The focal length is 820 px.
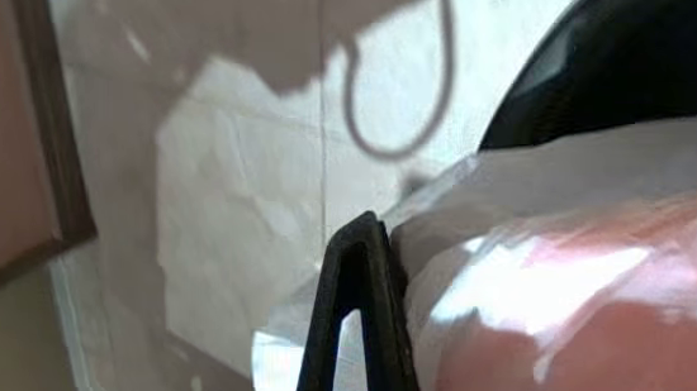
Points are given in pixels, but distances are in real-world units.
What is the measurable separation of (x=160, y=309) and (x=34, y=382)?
8.10 inches

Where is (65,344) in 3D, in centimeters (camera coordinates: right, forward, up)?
(-34.4, 96.9, -18.0)

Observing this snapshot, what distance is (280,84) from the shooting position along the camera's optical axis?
0.640 m

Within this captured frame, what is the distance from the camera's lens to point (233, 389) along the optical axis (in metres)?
0.838

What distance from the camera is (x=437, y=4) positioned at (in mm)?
530

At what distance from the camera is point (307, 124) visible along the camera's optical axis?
63.8 cm

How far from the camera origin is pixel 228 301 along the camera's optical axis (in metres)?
0.785

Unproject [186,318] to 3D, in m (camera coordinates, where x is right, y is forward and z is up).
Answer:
(-0.169, 0.837, -0.127)

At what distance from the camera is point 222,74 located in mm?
672

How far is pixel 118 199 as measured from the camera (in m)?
0.830

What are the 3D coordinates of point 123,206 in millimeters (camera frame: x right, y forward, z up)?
(-231, 831, -12)

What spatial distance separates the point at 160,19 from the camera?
0.691 metres

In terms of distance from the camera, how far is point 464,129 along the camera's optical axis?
1.829 feet
